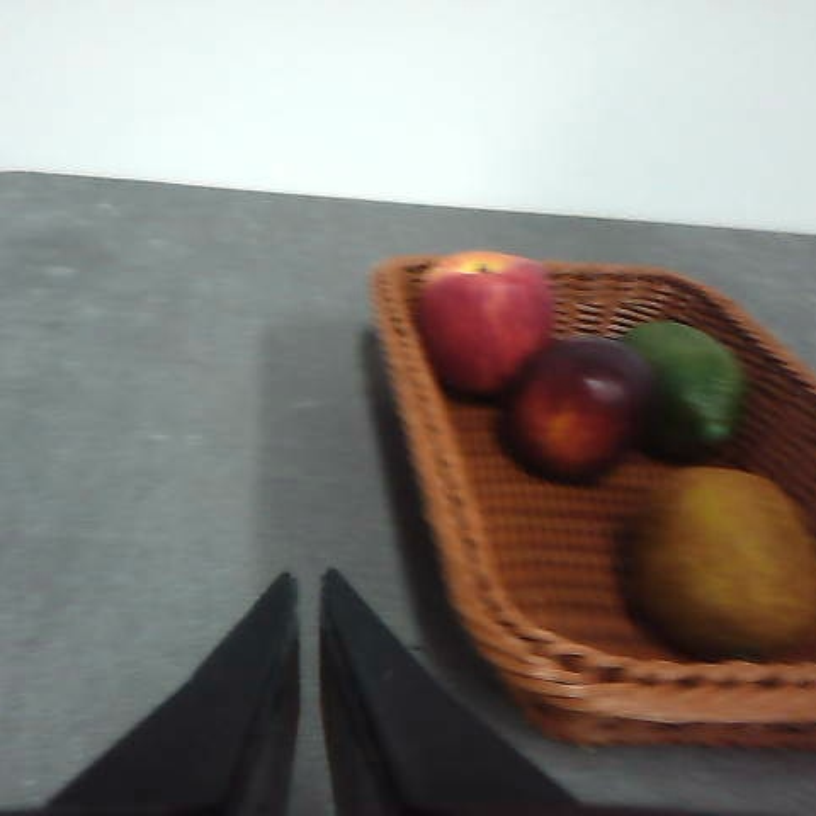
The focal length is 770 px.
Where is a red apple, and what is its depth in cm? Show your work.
Location: (487, 318)
Opposite edges: (485, 252), (485, 395)
Apparent size = 395 - 252 = 143 px
True size ≈ 7.4 cm
Depth = focal length · true size / apparent size = 770 · 7.4 / 143 = 39.8 cm
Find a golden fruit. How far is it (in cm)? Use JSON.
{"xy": [733, 561], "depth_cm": 25.7}
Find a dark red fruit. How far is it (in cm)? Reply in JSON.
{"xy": [577, 405], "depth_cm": 33.0}
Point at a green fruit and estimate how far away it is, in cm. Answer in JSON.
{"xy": [691, 383], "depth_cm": 35.2}
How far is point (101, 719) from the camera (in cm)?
24.7
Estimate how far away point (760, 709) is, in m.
0.205
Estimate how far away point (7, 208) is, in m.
0.631
